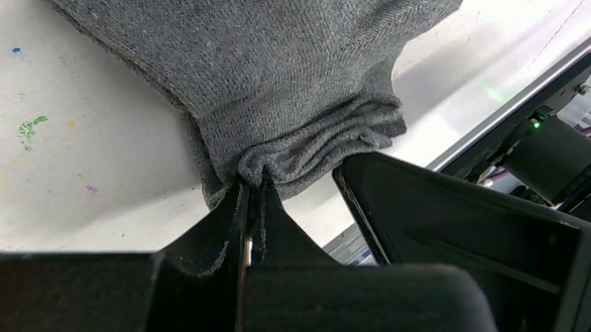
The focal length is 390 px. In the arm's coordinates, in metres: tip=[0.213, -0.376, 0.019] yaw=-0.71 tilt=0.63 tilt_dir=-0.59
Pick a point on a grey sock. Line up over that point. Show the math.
Grey sock: at (270, 13)
Where the gripper would land: (242, 168)
Error right in the image ≈ 0.007 m
Error up in the image ≈ 0.068 m
Image right, in the arm's axes = (cos(yaw), sin(yaw)) = (cos(-0.71), sin(-0.71)) = (0.758, -0.652)
Image up, in the arm's axes = (-sin(yaw), cos(yaw)) = (0.652, 0.758)
Move = error right * image right + error up * image up = 0.007 * (0.758, -0.652) + 0.068 * (0.652, 0.758) = (0.050, 0.047) m
New position = tip + move = (0.213, -0.376) + (0.050, 0.047) = (0.263, -0.329) m
Length of the move = sqrt(0.050^2 + 0.047^2) = 0.069 m
Lined up before the move (within 0.02 m)? 0.069 >= 0.02, so no
